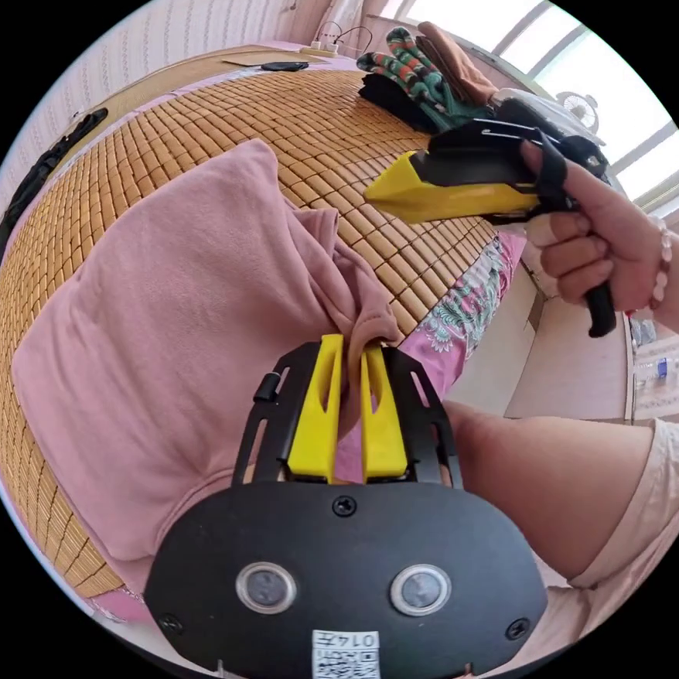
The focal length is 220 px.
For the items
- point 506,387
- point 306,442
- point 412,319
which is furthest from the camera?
point 506,387

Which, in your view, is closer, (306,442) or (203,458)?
(306,442)

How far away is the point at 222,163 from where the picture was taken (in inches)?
6.37

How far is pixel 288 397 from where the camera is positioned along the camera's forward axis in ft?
0.276

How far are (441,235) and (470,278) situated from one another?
0.275 feet

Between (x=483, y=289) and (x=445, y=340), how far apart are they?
0.139 meters

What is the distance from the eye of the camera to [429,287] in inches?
10.78

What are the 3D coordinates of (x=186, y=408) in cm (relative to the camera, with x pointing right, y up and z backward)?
(-13.4, -6.0, -16.0)

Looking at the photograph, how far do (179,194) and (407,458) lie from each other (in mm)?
275

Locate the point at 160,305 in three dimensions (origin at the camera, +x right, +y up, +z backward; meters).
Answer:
(-0.161, 0.030, -0.157)

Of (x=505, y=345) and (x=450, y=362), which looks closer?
(x=450, y=362)

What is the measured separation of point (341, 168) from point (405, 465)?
0.383 meters

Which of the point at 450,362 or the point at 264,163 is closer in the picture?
the point at 264,163

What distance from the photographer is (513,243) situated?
0.375m

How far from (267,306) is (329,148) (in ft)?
1.066

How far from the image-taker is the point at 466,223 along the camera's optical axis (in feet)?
1.089

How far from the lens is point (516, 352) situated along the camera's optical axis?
1070 millimetres

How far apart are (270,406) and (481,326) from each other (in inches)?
13.77

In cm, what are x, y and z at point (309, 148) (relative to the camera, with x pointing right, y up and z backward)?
(-5.6, 32.2, -28.3)

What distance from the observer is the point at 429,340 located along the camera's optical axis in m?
0.259

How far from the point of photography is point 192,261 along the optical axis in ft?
0.551

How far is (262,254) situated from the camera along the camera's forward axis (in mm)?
180

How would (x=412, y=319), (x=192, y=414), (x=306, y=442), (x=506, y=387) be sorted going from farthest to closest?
(x=506, y=387) > (x=412, y=319) > (x=192, y=414) > (x=306, y=442)
